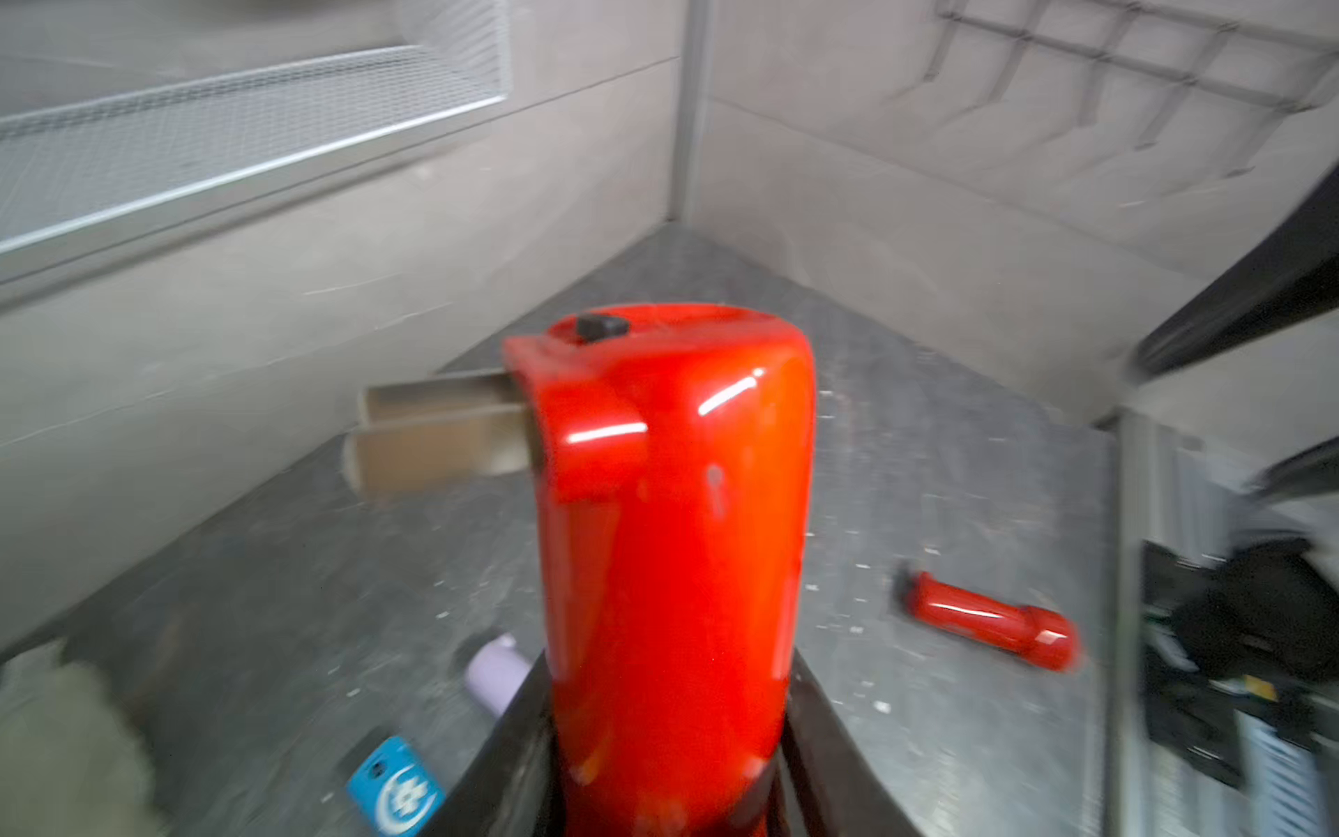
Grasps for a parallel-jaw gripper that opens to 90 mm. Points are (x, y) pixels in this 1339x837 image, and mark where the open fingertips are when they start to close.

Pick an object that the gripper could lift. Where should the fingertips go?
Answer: [[978, 670], [994, 589]]

